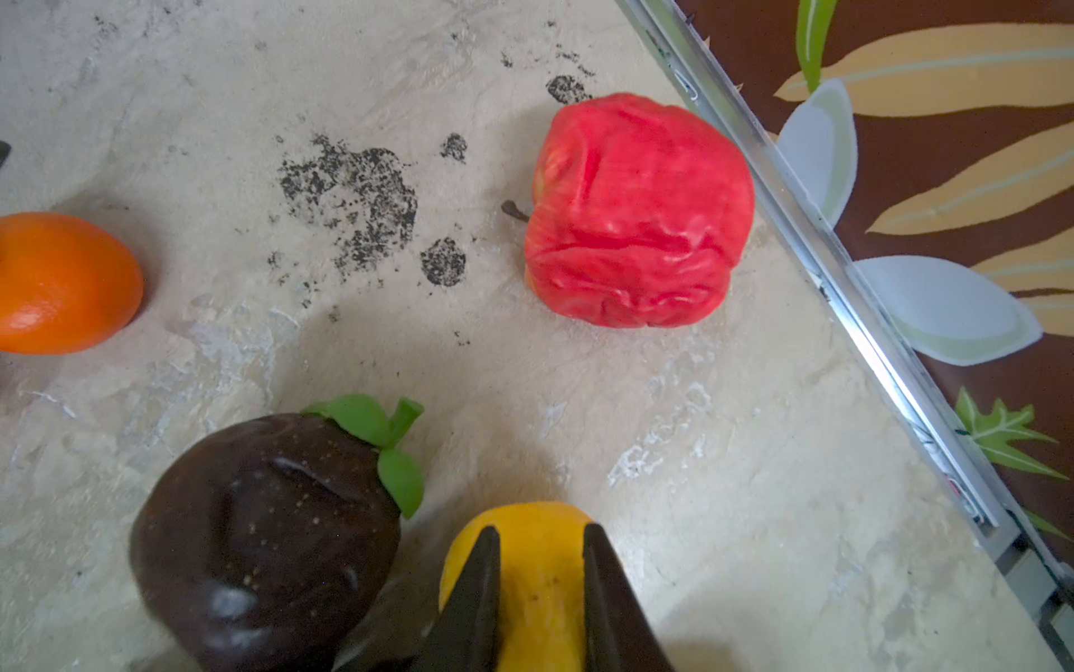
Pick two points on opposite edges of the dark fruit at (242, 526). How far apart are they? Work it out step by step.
True span ≈ 5.8 cm
Edges: (164, 473), (367, 612)
Apparent span = √((367 - 164)² + (612 - 473)²) = 246 px
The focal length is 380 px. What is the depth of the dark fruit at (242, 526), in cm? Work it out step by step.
Distance from the camera = focal length × true span / apparent span = 380 × 5.8 / 246 = 9.0 cm
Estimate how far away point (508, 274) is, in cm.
15.8
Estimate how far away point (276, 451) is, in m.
0.092
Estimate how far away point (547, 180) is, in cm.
11.5
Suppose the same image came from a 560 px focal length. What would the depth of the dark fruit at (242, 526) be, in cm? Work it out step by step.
Distance from the camera = focal length × true span / apparent span = 560 × 5.8 / 246 = 13.2 cm
